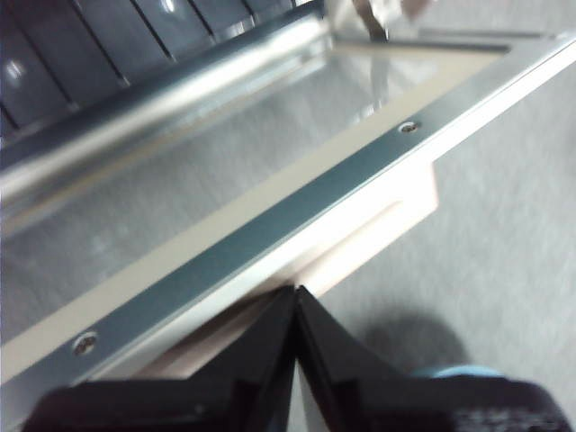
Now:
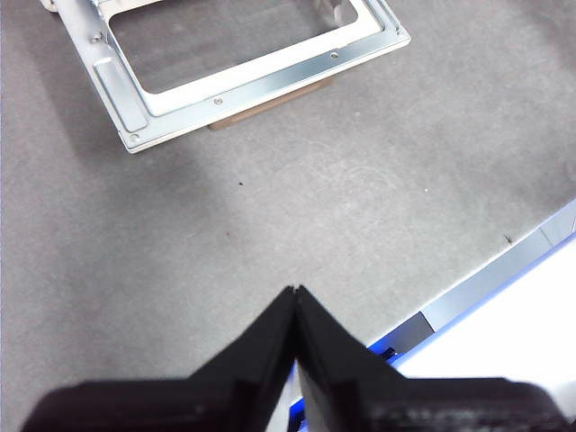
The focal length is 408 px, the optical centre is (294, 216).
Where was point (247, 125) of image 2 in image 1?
hidden
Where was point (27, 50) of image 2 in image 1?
out of view
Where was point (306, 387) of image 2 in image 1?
on the gripper
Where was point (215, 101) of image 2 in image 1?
hidden
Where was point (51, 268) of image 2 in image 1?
out of view
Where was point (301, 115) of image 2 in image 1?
hidden
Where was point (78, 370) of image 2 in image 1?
out of view
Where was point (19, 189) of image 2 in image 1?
out of view
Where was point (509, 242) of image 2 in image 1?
out of view
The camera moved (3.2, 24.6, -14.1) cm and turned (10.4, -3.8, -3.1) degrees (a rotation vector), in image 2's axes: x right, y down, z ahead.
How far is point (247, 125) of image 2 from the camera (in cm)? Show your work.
Same point in image 1: hidden, so can't triangulate
Estimated depth ≈ 40.1 cm
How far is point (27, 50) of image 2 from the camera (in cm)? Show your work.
Same point in image 1: out of view, so can't triangulate
Estimated depth ≈ 38.2 cm
